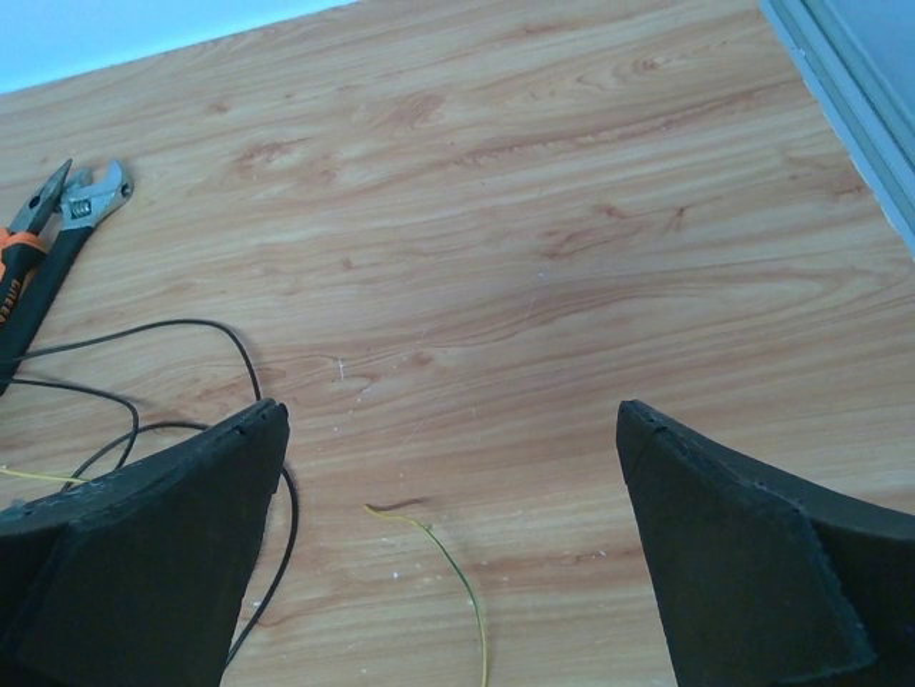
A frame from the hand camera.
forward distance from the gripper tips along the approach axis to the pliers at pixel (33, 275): 19.7 cm
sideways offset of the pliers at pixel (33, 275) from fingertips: Left: 28.3 cm
